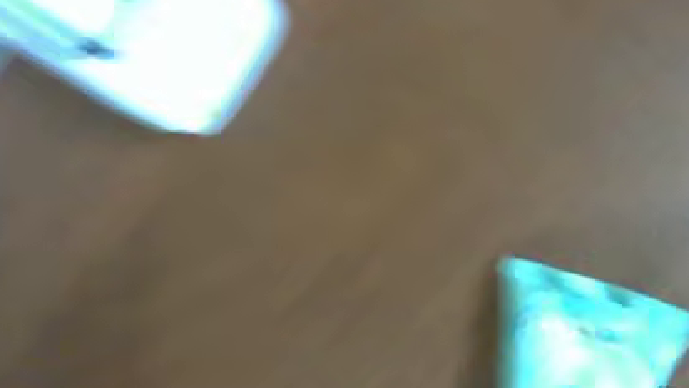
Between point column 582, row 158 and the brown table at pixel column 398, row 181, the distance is 4.0 inches.
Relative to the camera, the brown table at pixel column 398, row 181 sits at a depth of 12.1 inches.
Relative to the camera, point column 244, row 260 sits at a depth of 12.6 inches.
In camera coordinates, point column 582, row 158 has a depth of 11.3 inches.
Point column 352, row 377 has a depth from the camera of 11.7 inches.
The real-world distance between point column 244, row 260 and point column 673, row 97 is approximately 10.0 inches.
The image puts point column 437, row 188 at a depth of 11.9 inches.
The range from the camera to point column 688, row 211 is 10.7 inches.
